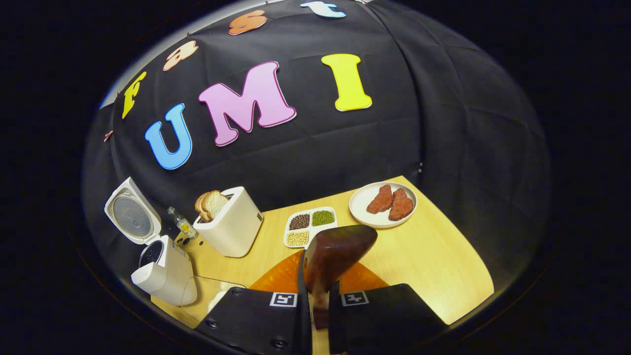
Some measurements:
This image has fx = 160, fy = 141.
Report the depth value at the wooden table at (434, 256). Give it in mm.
229
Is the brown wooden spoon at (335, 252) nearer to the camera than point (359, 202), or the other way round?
brown wooden spoon at (335, 252)
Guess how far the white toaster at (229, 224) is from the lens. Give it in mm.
368
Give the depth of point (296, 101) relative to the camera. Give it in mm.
507
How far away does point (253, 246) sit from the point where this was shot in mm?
428
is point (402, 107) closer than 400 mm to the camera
no
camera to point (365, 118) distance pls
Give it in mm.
565
